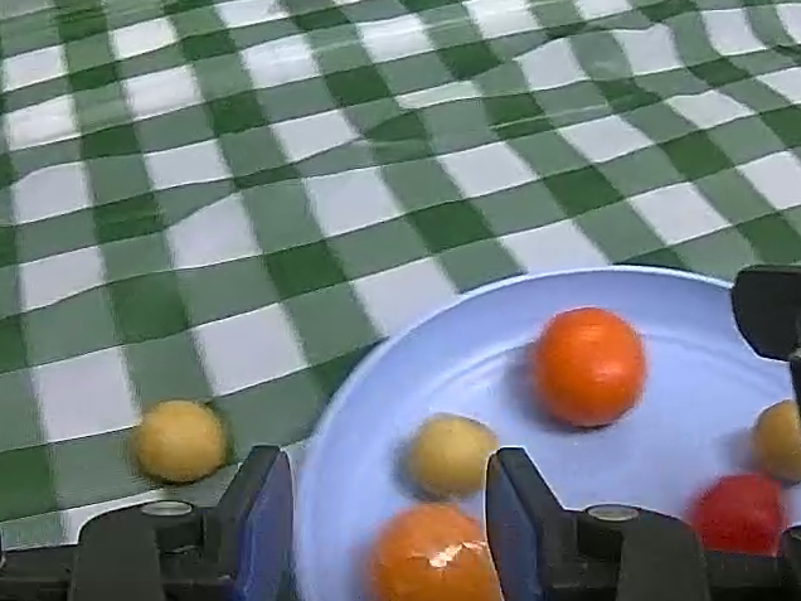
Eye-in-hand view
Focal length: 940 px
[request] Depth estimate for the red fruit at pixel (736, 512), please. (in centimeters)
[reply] The red fruit at pixel (736, 512) sits about 24.4 cm away.
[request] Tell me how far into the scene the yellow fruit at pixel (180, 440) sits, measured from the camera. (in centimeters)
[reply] Looks like 28.3 cm.
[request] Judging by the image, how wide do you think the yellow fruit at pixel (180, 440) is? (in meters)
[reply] Roughly 0.032 m.
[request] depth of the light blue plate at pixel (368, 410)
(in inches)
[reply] Looks like 11.1 in.
